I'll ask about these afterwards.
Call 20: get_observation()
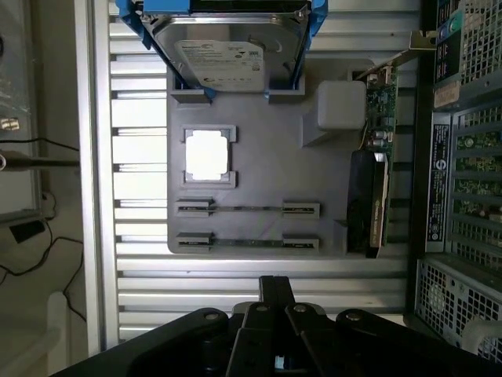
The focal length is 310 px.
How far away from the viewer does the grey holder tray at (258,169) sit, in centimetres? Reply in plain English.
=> Maybe 32.6 cm.
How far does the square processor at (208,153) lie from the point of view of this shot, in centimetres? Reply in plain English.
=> 31.4 cm, roughly.
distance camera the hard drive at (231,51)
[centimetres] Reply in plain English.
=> It's roughly 21.7 cm from the lens.
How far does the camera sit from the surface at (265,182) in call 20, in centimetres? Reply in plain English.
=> Around 32.7 cm.
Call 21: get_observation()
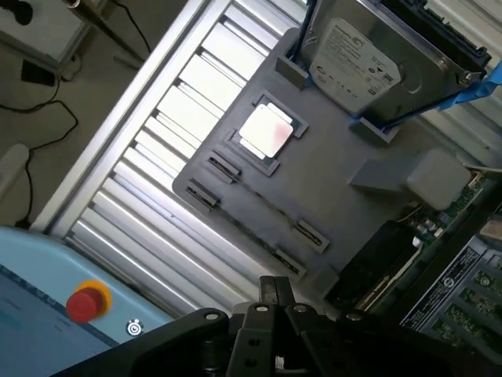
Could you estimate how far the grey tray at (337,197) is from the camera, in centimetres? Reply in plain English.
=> Somewhere near 31.5 cm.
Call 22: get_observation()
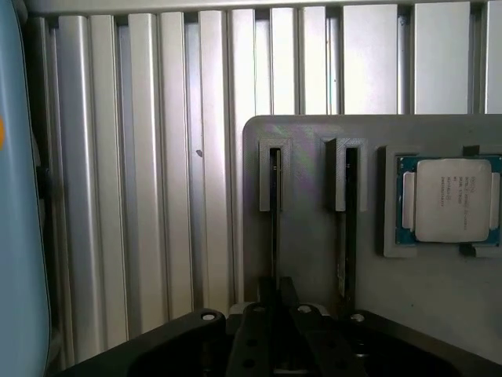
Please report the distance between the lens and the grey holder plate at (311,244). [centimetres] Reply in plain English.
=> Close to 16.9 cm.
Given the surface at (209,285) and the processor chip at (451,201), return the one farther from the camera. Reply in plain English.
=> The surface at (209,285) sits farther back.
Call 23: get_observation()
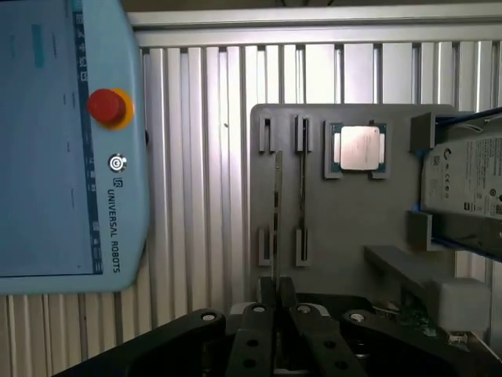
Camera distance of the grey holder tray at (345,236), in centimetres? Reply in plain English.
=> 31.6 cm from the camera.
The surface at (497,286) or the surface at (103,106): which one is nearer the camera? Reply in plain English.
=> The surface at (103,106) sits closer.
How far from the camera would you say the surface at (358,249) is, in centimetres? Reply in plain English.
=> Close to 31.6 cm.
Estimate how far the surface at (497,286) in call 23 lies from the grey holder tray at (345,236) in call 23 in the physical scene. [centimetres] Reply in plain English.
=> I get 17.6 cm.
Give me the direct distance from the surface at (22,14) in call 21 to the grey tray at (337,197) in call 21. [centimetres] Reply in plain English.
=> 113.9 cm
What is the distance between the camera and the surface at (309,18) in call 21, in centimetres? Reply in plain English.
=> Maybe 21.2 cm.
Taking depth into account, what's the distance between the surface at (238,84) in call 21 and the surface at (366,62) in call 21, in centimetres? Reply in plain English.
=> Roughly 14.6 cm in a straight line.
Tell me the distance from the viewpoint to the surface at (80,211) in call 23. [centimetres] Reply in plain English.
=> The surface at (80,211) in call 23 sits about 29.3 cm away.
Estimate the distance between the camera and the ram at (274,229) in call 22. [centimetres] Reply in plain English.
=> Approximately 16.6 cm.
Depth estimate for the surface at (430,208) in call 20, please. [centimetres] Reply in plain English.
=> Depth: 31.2 cm.
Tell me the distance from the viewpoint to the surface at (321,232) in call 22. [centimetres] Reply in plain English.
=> It's 16.9 cm away.
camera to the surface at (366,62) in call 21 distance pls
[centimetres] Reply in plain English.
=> 21.0 cm, roughly.
